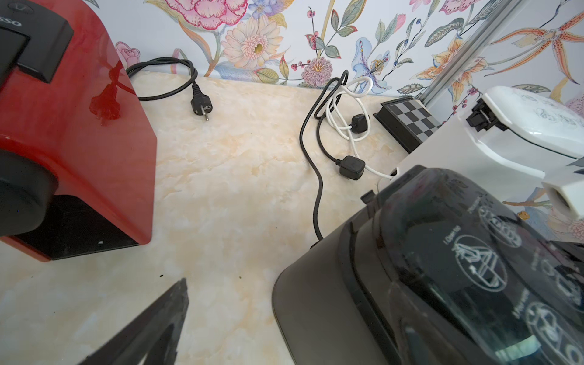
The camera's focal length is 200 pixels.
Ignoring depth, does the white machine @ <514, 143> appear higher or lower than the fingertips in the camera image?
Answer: The white machine @ <514, 143> is higher in the camera image.
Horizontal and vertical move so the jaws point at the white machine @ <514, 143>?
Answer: Centering the claw on the white machine @ <514, 143> means moving it 0.267 m to the right and 0.013 m up.
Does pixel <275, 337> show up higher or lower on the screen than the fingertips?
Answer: Pixel <275, 337> is lower in the camera image.
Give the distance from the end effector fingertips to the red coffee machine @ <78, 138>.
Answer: The red coffee machine @ <78, 138> sits 0.189 m from the gripper's fingertips.
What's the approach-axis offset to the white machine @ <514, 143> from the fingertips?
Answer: Only counting the approach direction, the white machine @ <514, 143> is forward of the fingertip plane by 0.170 m.
